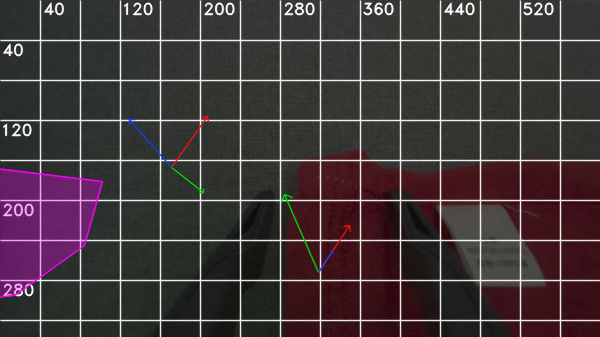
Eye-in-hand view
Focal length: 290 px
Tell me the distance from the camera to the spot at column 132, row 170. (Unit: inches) roughly 4.1 in
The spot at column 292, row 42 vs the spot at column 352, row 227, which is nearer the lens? the spot at column 352, row 227
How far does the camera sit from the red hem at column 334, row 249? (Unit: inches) roughly 3.5 in
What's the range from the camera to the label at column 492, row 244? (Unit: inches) roughly 3.4 in
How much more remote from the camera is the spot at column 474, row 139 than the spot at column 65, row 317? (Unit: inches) roughly 1.5 in
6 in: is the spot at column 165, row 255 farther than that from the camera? no
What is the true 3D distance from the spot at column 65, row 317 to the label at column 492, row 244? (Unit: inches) roughly 5.0 in
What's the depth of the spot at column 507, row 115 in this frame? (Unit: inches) roughly 5.1 in
